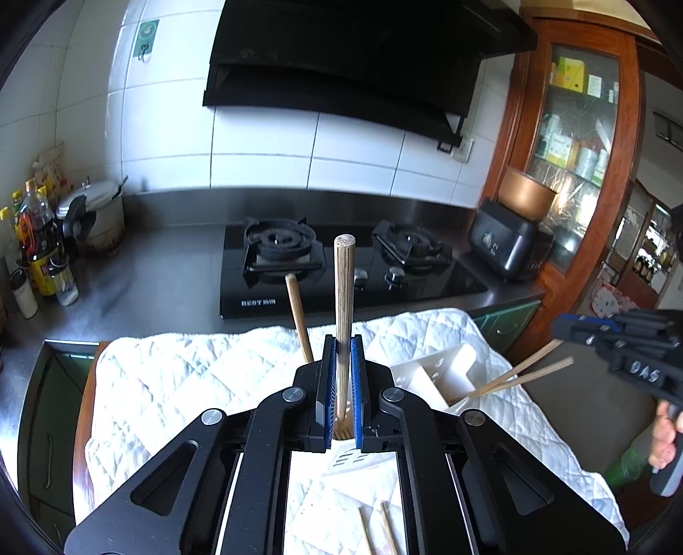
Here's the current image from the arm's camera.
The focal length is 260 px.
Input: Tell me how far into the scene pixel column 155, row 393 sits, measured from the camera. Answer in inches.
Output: Pixel column 155, row 393 sits about 10.9 in away.
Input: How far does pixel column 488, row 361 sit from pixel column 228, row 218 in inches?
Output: Just about 33.1 in.
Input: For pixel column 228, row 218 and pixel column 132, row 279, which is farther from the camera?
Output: Pixel column 228, row 218 is the farther one.
